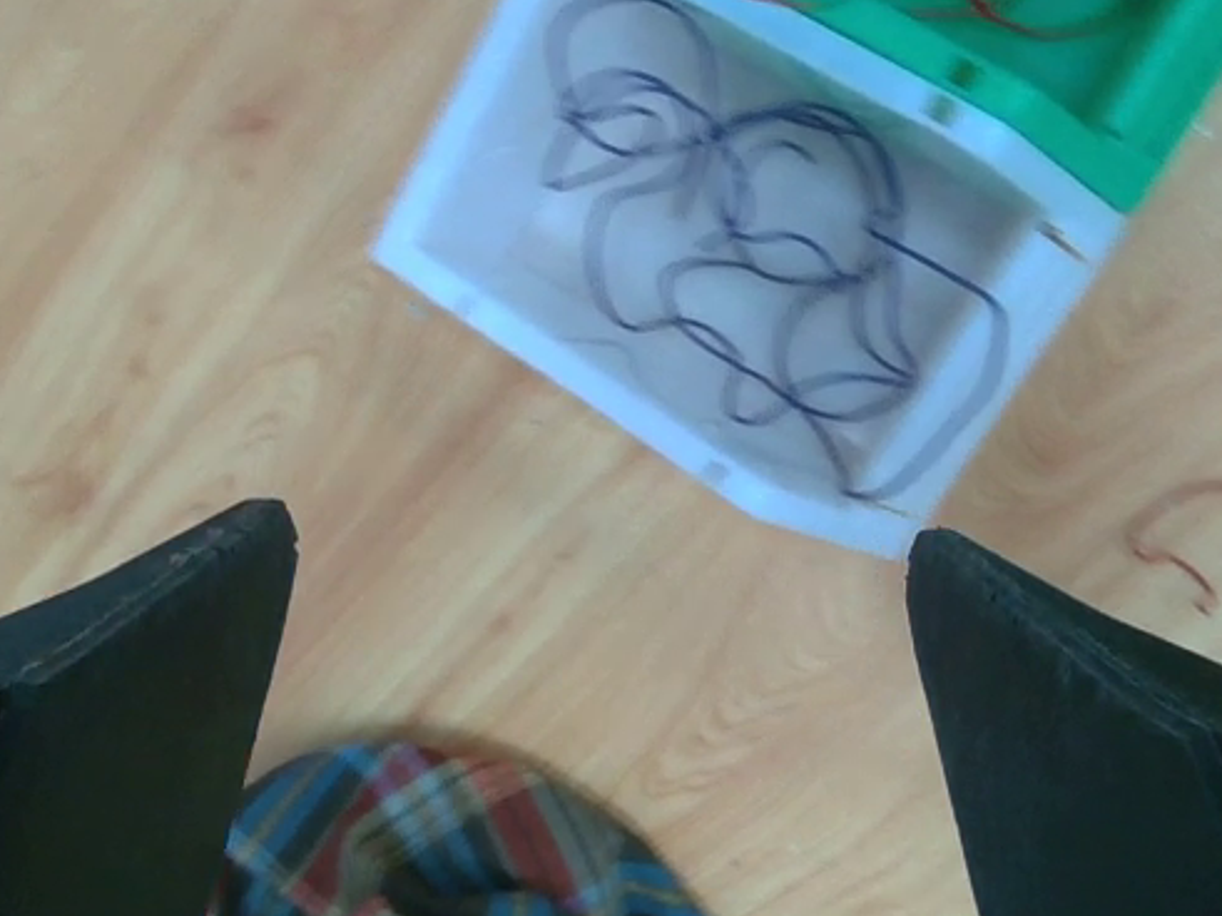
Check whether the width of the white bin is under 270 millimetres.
Yes

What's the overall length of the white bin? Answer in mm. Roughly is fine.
Somewhere around 182 millimetres.

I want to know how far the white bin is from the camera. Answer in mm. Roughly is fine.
The camera is 350 millimetres from the white bin.

